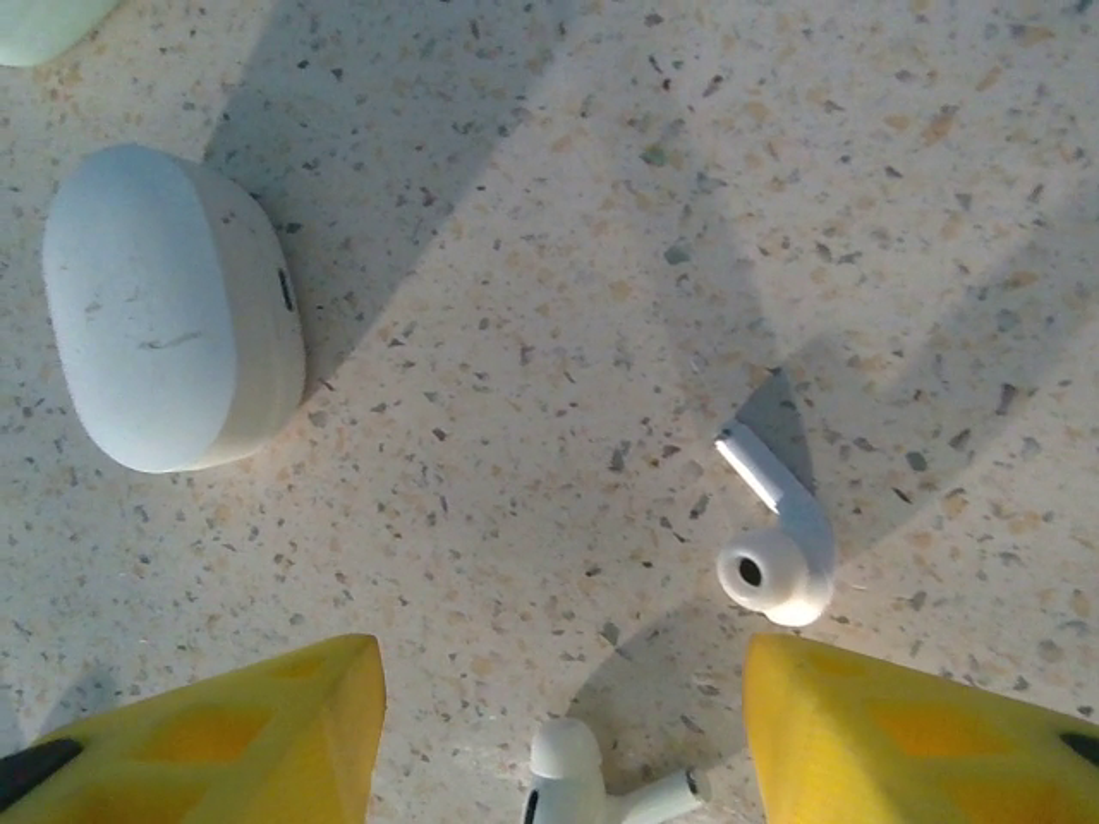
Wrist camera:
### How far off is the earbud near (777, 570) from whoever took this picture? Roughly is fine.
Relative to the camera, the earbud near (777, 570) sits at a depth of 4 in.

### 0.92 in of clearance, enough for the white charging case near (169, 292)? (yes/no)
no

